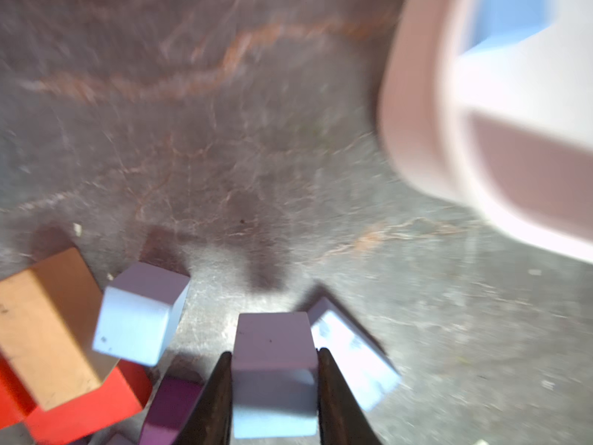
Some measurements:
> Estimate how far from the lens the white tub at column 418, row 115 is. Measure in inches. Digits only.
3
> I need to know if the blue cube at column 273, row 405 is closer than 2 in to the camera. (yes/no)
no
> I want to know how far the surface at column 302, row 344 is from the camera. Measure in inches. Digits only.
4
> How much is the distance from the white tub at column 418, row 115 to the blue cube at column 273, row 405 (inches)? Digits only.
4
